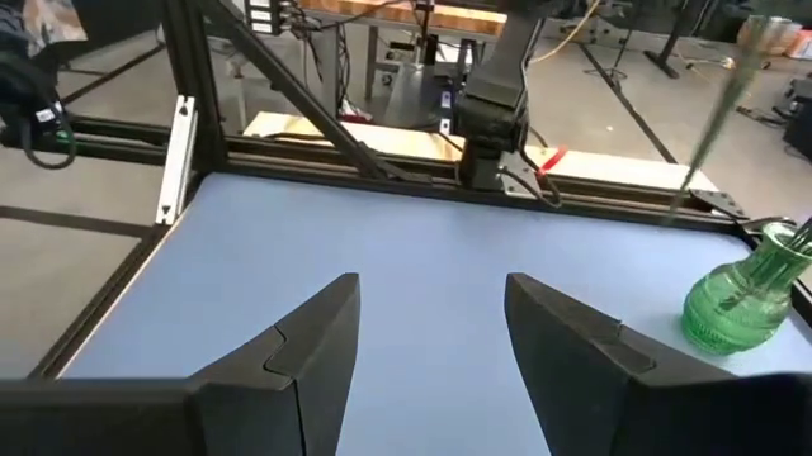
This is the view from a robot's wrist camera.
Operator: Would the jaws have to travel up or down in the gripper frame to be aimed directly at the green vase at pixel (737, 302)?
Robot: down
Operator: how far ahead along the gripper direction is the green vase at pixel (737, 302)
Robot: 22.6 centimeters
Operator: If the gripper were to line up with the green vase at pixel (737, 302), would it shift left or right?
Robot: right
